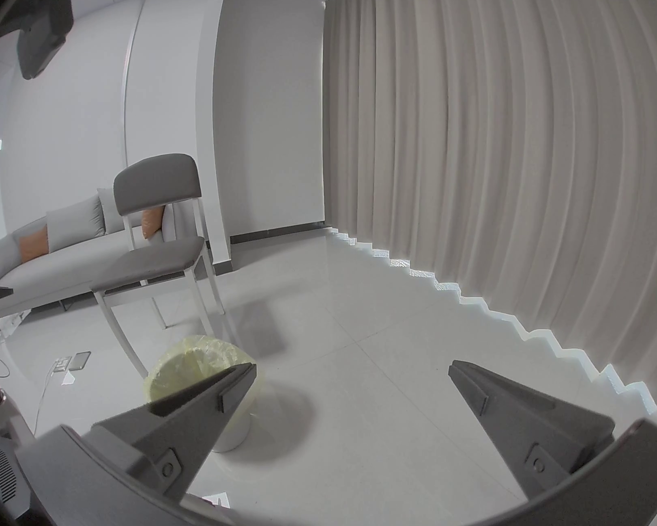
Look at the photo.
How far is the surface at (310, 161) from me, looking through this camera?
87.4 inches
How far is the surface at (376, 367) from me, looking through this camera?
27.8 inches
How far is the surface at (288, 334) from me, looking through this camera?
35.6 inches
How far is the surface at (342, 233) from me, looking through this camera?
86.7 inches
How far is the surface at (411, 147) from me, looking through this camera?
46.9 inches
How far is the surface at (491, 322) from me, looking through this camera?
32.5 inches
